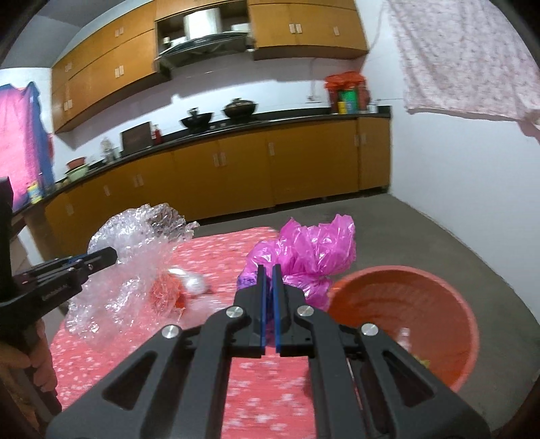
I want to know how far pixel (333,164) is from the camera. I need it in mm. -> 1635 mm
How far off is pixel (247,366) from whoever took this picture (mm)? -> 216 mm
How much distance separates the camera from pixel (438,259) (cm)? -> 91 cm
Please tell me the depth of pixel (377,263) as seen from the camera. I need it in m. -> 1.02 m
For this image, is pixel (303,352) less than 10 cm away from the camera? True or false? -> true
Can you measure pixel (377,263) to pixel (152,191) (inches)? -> 69 in
